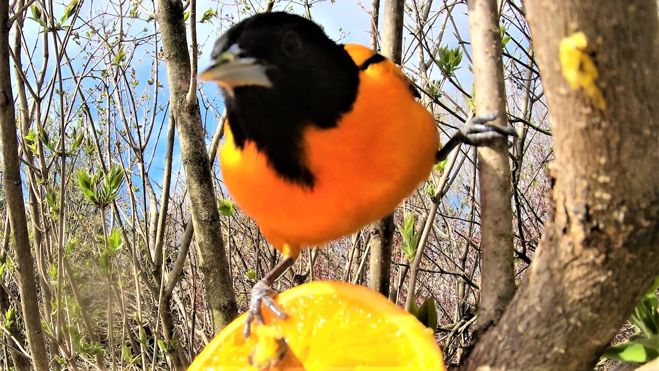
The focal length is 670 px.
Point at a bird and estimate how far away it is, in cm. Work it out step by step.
Position in the image: (321, 136)
Edge pixels: (239, 22), (379, 218)
Apparent size = √((379 - 239)² + (218 - 22)²) = 241 px
Actual size ≈ 7.2 cm
Depth = focal length × actual size / apparent size = 670 × 7.2 / 241 = 20.0 cm
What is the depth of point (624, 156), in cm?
13.6
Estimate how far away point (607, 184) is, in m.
0.139
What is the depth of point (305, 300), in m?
0.188
